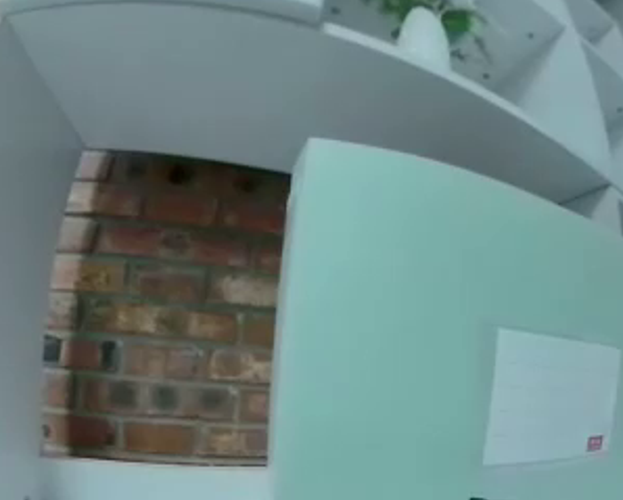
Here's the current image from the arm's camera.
Input: Between the surface at (147, 262) and the surface at (350, 425), which is further from where the shot was taken?
Output: surface at (147, 262)
Input: Distance, the surface at (511, 137) to the surface at (233, 446), in mm?
Output: 558
Input: Which is the closer of the two, the surface at (521, 404) or the surface at (233, 446)?
Output: surface at (521, 404)
Input: depth check: the surface at (128, 302) beyond the surface at (511, 137)? Reply YES or NO.
Output: YES
Input: Measure how far the surface at (521, 404) and the surface at (477, 438) are from each other. Answer in mm.
Output: 20
